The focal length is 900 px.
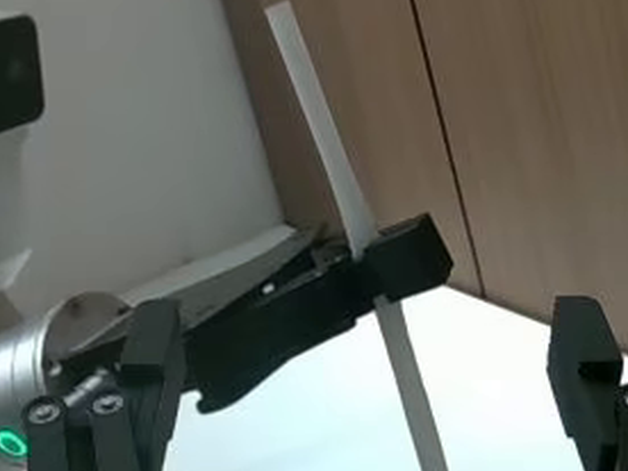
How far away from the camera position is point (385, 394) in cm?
65.0

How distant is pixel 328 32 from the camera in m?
0.792

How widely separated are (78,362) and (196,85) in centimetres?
69.6

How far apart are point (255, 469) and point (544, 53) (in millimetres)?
334

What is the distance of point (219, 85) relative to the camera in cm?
98.9

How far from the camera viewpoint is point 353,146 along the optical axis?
84.1 centimetres

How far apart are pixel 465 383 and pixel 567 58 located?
0.236 metres

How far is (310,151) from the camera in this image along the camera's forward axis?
3.036 feet

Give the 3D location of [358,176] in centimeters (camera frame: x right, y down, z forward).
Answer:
(4.2, -5.8, 85.5)

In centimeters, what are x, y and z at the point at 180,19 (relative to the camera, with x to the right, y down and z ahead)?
(-14.4, -23.5, 95.0)

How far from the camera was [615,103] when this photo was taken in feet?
1.721

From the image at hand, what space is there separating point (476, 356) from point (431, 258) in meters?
0.419

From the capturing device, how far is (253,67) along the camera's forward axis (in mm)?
971

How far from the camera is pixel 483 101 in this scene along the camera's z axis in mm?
638

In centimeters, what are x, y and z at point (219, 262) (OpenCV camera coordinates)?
(-10.3, 2.7, 98.9)

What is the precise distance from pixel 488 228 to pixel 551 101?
0.151 m

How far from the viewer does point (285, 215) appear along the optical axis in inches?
41.70
